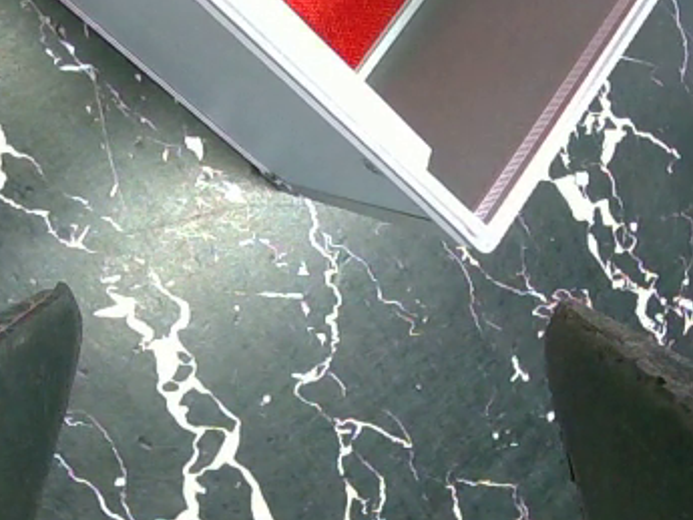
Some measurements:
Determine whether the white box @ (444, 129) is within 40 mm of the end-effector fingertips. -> No.
